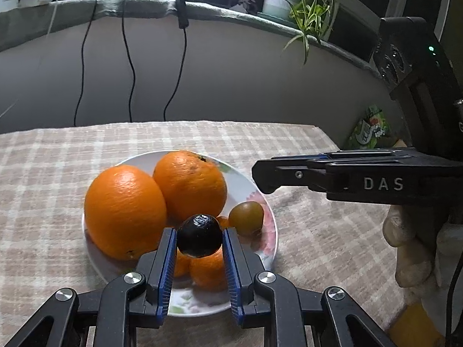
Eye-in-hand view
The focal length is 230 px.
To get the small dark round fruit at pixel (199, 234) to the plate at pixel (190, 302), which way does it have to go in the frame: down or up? down
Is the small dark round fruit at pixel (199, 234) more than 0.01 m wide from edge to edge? Yes
